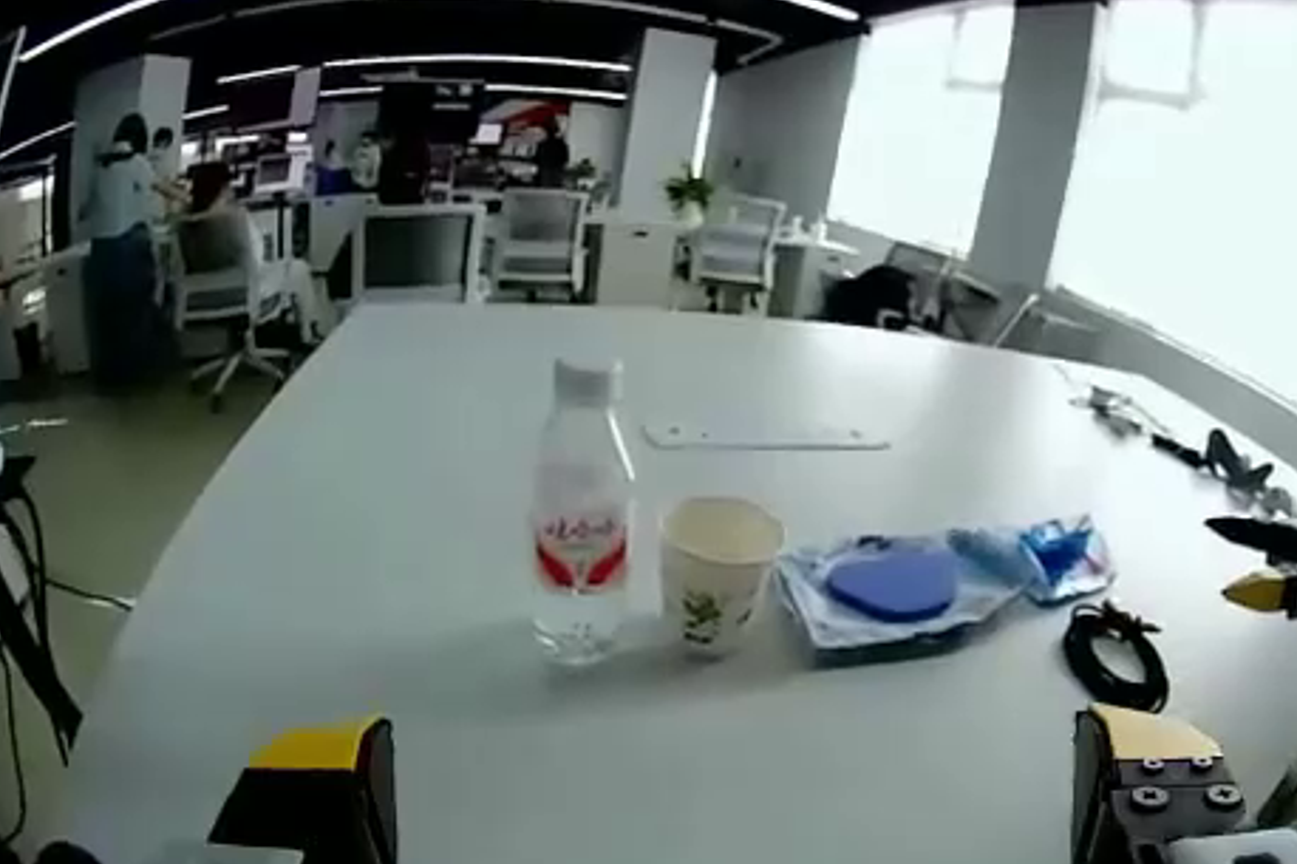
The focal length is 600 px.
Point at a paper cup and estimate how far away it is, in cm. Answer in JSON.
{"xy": [717, 570], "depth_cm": 31.7}
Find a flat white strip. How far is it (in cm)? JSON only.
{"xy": [766, 440], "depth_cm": 66.7}
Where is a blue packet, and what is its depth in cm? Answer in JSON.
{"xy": [1040, 550], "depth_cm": 47.5}
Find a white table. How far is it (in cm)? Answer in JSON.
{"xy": [460, 848], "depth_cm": 21.2}
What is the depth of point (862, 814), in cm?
26.5
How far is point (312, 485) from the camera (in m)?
0.439
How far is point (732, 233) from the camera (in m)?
3.261
